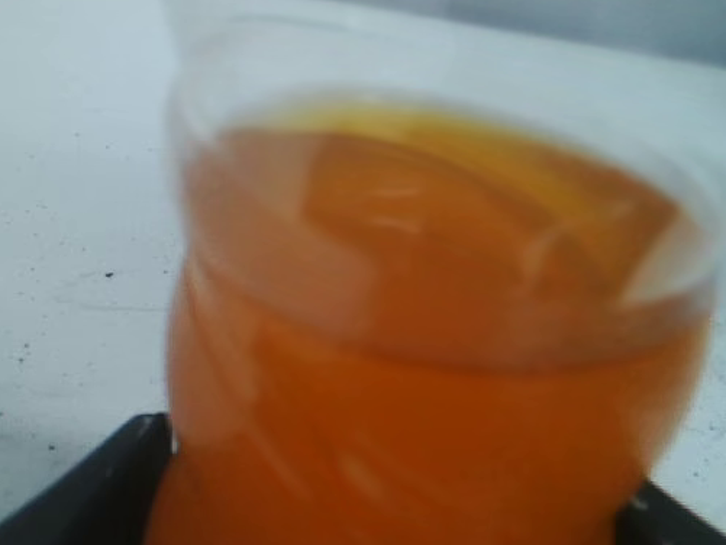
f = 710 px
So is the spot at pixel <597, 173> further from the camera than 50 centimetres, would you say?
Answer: No
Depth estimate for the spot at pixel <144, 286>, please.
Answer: Approximately 18.4 centimetres.
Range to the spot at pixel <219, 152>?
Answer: Close to 25.2 centimetres.
